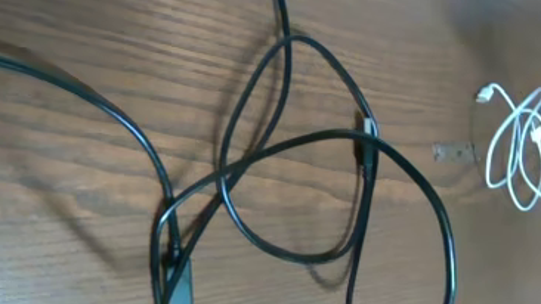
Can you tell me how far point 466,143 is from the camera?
46.5 centimetres

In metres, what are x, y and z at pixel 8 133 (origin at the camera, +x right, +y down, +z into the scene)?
(-0.117, -0.008, 0.202)

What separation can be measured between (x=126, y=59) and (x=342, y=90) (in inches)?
6.54

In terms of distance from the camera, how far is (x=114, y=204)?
0.767 ft

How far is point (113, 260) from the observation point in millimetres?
232

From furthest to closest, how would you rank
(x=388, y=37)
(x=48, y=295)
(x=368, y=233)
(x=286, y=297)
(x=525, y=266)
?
(x=525, y=266)
(x=388, y=37)
(x=368, y=233)
(x=286, y=297)
(x=48, y=295)

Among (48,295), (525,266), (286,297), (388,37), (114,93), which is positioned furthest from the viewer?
(525,266)

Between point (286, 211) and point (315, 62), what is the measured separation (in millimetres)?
105

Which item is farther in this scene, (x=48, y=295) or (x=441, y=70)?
(x=441, y=70)

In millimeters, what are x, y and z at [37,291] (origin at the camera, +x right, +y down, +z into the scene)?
(-106, 64, 207)

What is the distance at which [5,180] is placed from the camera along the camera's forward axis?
0.200 m

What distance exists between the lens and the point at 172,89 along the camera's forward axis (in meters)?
0.260

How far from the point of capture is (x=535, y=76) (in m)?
0.575

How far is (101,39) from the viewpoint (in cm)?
23.4

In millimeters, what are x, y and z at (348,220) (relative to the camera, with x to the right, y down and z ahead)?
(54, 49, 350)

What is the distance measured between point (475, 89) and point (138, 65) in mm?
350

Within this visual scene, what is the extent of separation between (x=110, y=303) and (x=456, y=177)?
334 mm

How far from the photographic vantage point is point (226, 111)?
28.4 cm

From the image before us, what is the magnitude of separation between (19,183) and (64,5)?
0.088 meters

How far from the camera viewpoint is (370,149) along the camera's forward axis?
0.362m

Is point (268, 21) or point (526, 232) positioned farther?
point (526, 232)

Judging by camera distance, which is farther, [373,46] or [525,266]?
[525,266]
